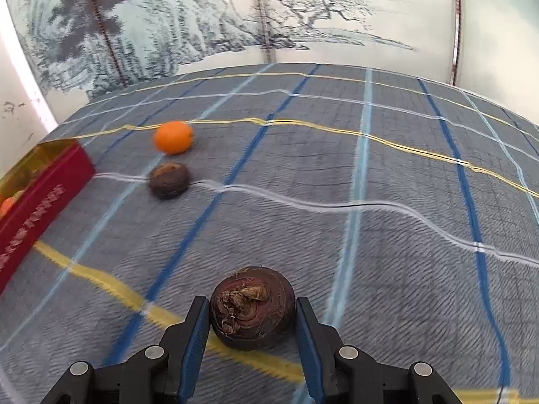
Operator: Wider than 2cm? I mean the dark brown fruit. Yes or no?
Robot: yes
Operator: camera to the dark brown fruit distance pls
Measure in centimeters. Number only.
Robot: 10.8
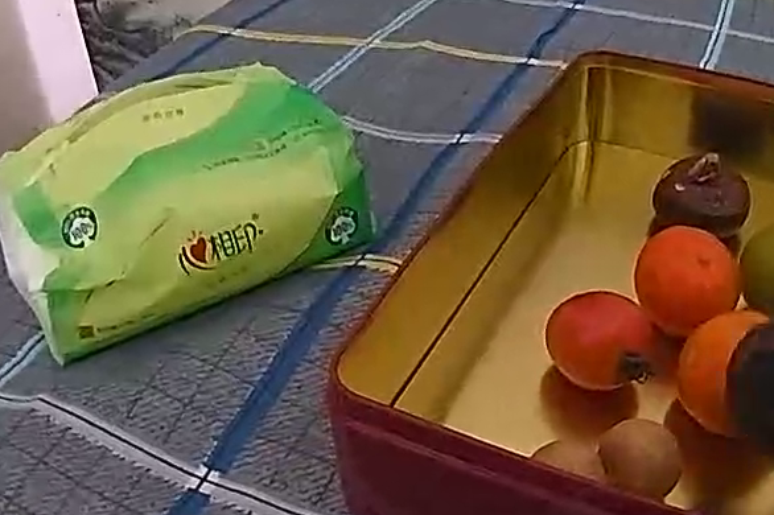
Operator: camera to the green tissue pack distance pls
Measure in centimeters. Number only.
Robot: 27.9
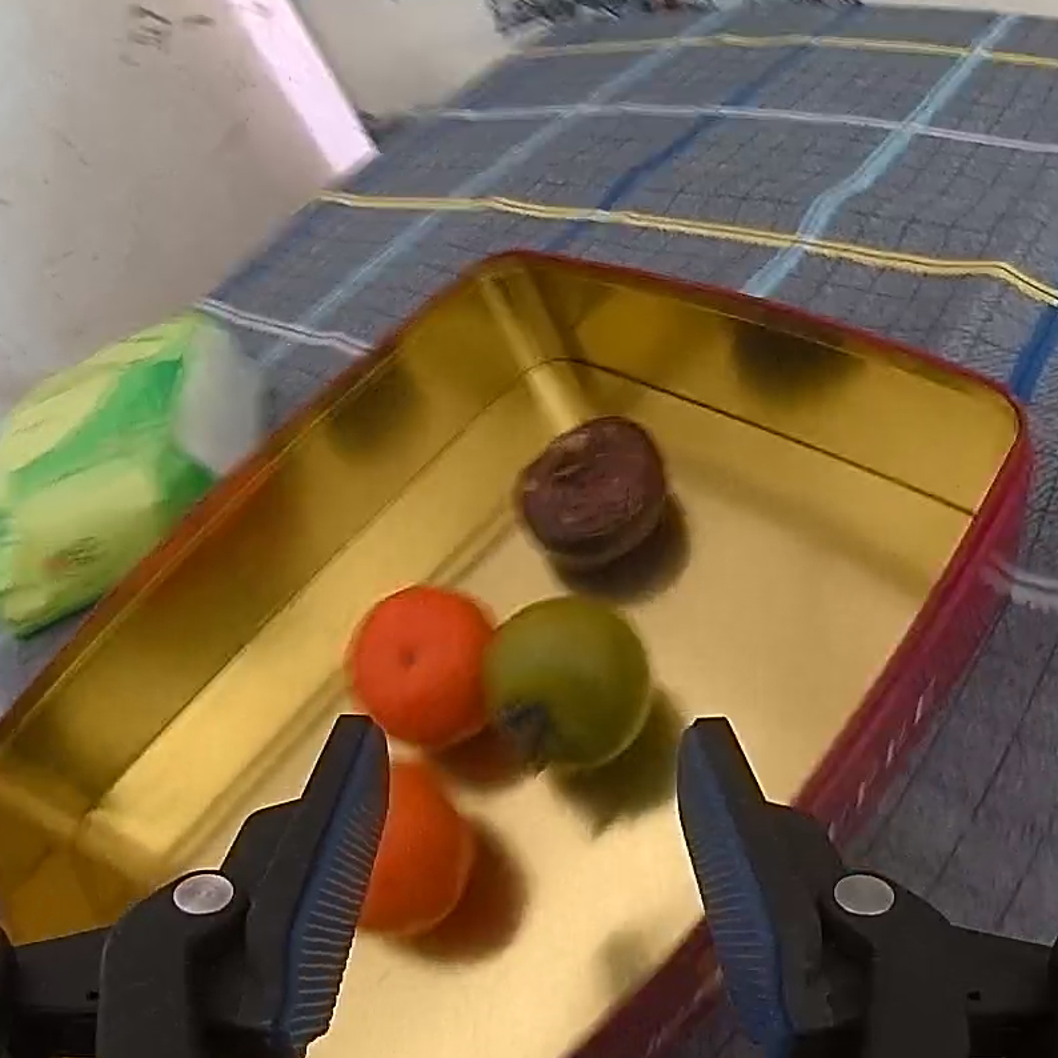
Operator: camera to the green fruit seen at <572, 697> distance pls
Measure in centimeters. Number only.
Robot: 16.2
